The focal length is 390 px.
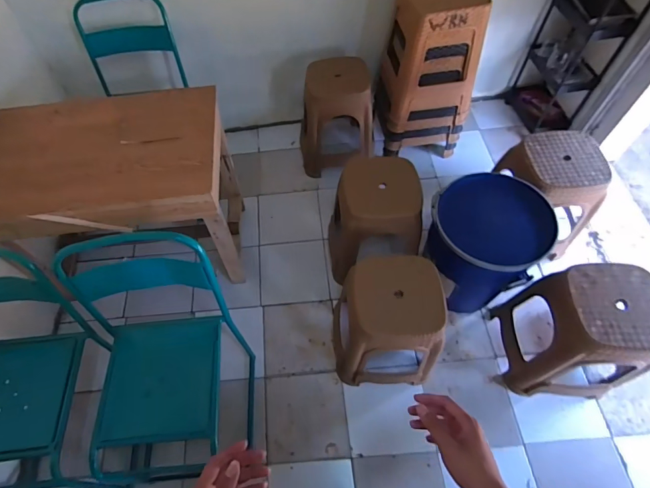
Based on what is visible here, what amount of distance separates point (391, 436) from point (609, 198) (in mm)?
1416

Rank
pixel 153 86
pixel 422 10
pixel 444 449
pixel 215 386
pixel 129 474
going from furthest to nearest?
pixel 153 86 > pixel 422 10 > pixel 129 474 > pixel 215 386 > pixel 444 449

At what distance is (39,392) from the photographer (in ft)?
3.651

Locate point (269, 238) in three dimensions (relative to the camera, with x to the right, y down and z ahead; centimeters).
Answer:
(-27.3, -2.3, 185.9)

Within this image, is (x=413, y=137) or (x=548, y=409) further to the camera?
(x=413, y=137)

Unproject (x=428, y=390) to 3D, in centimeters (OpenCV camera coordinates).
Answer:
(38.1, 55.2, 151.0)

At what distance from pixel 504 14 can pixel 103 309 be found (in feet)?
7.384

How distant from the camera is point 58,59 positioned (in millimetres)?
1769

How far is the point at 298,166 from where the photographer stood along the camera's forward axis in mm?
2033

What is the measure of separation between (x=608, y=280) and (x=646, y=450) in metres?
0.649

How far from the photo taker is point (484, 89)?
2.248 metres

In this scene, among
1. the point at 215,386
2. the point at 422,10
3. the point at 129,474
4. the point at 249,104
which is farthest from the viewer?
the point at 249,104

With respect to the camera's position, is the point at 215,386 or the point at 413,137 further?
the point at 413,137

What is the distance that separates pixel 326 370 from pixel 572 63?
5.678ft

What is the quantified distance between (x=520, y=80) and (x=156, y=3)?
1.816 meters

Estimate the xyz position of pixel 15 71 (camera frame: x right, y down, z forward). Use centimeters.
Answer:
(-132.5, -73.8, 156.4)

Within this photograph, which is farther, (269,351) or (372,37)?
(372,37)

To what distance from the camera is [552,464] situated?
1371 mm

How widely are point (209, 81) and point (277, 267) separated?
1126 mm

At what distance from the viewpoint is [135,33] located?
5.287 feet

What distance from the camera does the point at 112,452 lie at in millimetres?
1330

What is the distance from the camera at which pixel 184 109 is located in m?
1.299

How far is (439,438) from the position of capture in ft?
1.763
